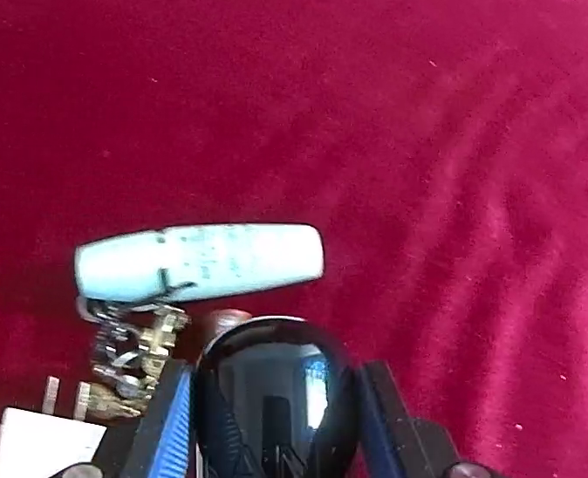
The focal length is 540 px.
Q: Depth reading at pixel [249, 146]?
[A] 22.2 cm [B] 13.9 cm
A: A
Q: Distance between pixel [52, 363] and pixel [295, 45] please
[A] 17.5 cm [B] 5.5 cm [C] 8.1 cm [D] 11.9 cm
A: A
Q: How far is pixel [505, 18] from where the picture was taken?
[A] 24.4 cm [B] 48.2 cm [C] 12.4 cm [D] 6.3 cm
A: A
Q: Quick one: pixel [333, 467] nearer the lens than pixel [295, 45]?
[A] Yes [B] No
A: A
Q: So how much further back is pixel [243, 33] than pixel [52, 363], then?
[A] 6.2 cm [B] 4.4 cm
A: A
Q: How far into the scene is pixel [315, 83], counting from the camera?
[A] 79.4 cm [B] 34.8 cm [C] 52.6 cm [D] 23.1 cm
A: D
